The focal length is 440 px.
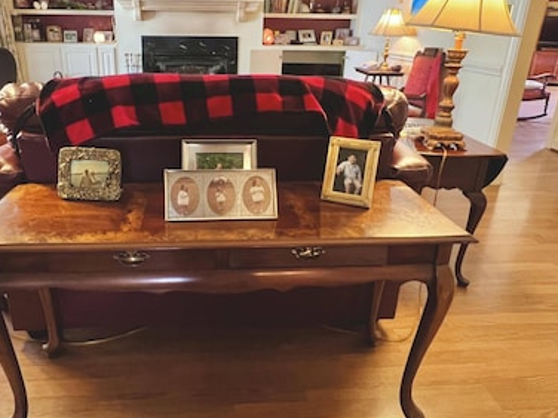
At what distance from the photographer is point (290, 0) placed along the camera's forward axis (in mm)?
5827

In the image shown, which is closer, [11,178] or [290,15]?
[11,178]

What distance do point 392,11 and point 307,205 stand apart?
3.25m

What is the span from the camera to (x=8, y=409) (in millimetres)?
1344

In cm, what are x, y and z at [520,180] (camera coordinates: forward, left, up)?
(380, -190, 24)

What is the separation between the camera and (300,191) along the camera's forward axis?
1319mm

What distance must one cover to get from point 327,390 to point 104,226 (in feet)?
3.18

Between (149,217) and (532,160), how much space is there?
4.21 m

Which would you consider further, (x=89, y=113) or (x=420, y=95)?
(x=420, y=95)

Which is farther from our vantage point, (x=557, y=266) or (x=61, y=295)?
(x=557, y=266)

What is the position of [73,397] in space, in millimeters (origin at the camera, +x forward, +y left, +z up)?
(1420, 686, -627)

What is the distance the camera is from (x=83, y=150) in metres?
1.16

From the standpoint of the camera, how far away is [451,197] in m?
3.38

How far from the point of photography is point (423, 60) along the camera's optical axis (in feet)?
12.9

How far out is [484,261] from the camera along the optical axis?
2.50 meters

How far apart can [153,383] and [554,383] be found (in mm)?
1407

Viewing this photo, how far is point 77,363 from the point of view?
1557 mm

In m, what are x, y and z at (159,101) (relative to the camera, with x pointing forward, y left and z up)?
(1.23, 0.35, 0.31)

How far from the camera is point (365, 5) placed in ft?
19.0

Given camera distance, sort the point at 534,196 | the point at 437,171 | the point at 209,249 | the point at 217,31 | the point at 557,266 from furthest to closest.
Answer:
1. the point at 217,31
2. the point at 534,196
3. the point at 557,266
4. the point at 437,171
5. the point at 209,249

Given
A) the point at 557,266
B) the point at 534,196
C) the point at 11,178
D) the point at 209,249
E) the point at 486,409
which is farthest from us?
the point at 534,196

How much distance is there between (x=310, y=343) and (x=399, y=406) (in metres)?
0.38

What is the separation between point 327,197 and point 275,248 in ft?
0.89
